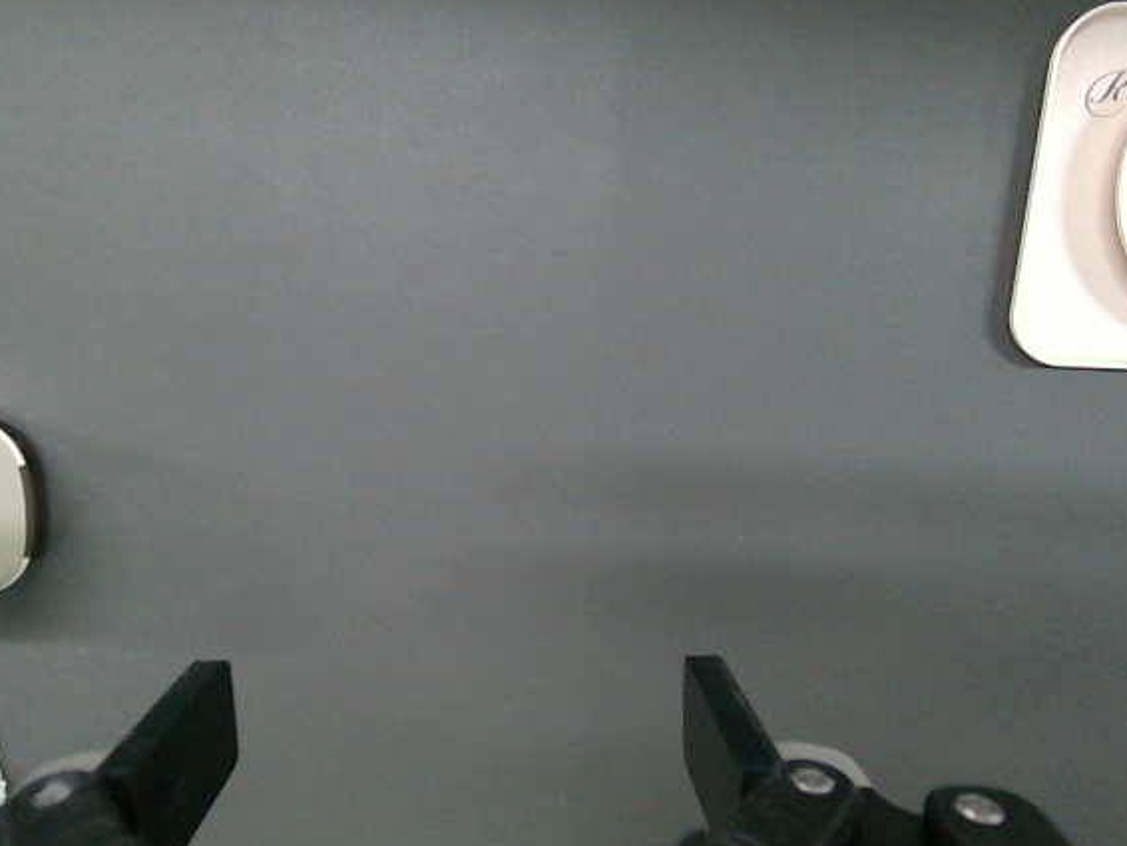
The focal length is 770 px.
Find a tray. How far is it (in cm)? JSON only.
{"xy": [1062, 192], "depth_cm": 48.9}
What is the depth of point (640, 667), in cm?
57.0
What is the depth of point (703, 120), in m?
0.50
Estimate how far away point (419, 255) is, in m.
0.52
